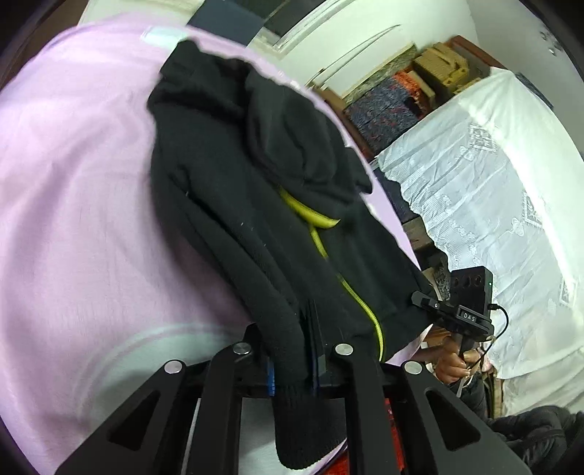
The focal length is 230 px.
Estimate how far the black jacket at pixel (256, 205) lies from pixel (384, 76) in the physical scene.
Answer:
Taking depth into account, pixel (384, 76) and the black jacket at pixel (256, 205) are 179.0 cm apart.
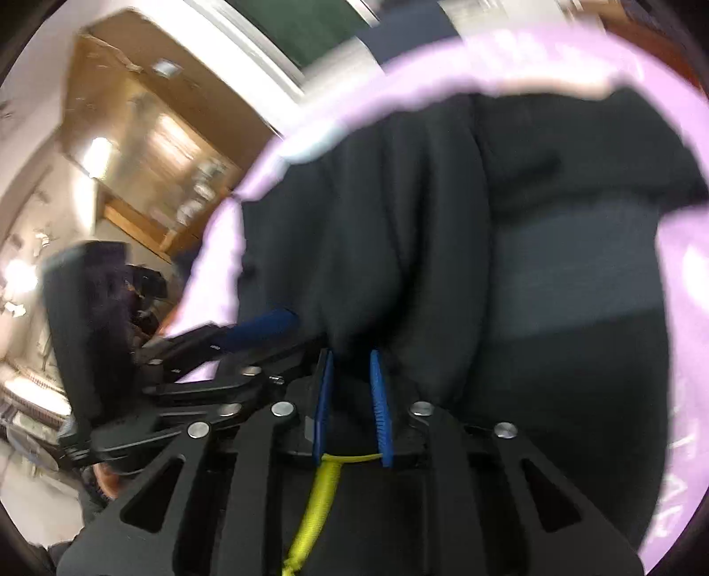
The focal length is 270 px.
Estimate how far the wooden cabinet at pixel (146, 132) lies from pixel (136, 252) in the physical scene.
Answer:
Taking depth into account, pixel (136, 252) and the wooden cabinet at pixel (146, 132) are 299.4 cm apart.
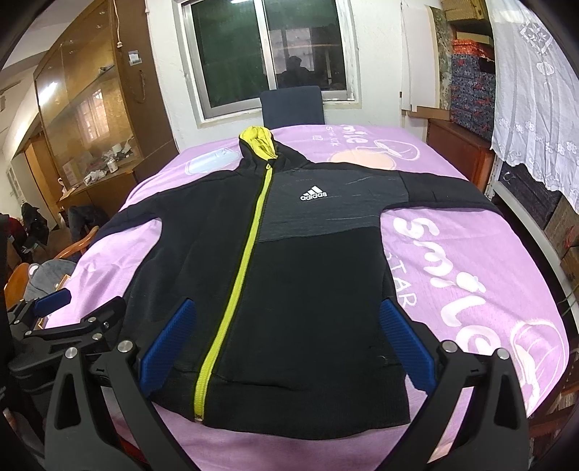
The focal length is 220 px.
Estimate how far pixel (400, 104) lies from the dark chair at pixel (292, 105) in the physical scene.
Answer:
Taking depth into account, the dark chair at pixel (292, 105) and pixel (400, 104) are 73.8 cm apart.
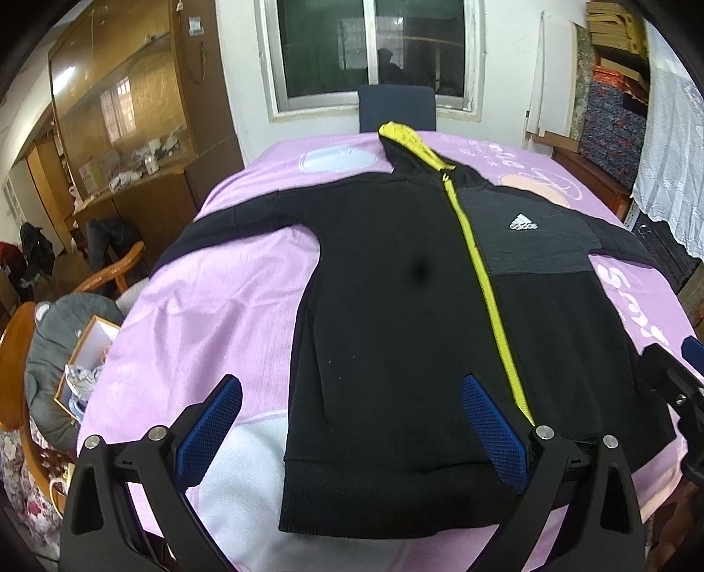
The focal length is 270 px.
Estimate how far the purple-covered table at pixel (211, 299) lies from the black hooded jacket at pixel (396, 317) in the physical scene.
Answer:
Taking depth into account, the black hooded jacket at pixel (396, 317) and the purple-covered table at pixel (211, 299) are 19.5 cm apart.
